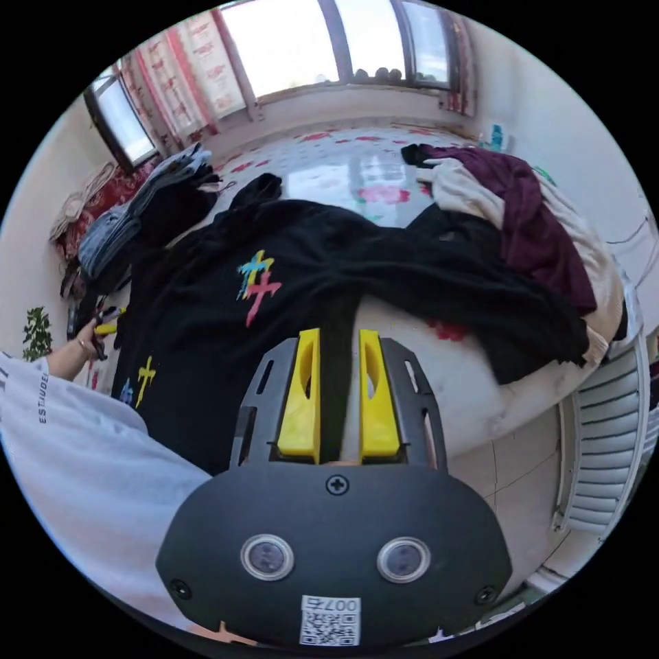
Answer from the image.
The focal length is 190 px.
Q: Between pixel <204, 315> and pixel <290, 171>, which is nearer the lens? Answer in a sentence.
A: In the comparison between pixel <290, 171> and pixel <204, 315>, the closer to the camera is pixel <204, 315>.
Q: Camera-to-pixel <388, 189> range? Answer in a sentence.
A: Seen from the camera, pixel <388, 189> lies at a depth of 45 cm.
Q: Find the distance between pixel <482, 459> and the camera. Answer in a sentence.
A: Seen from the camera, pixel <482, 459> lies at a depth of 19 cm.
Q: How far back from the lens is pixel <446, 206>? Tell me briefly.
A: Looking through the camera, pixel <446, 206> is about 35 cm away.
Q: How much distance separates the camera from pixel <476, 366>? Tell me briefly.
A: Pixel <476, 366> appears at a camera distance of 24 cm.
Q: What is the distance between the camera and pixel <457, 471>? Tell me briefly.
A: The depth at pixel <457, 471> is 20 cm.
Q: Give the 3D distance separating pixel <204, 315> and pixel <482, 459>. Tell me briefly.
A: The 3D distance between pixel <204, 315> and pixel <482, 459> comes to 55 cm.
